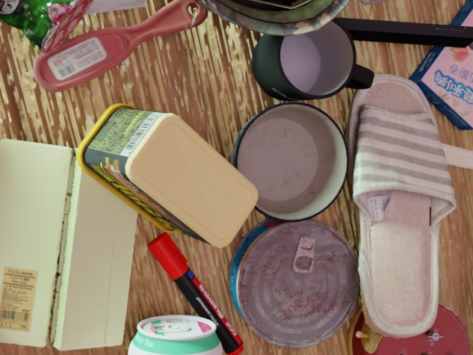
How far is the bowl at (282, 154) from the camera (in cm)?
68.3
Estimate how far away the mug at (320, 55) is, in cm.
67.3
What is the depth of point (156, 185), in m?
0.572
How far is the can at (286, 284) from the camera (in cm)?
70.1
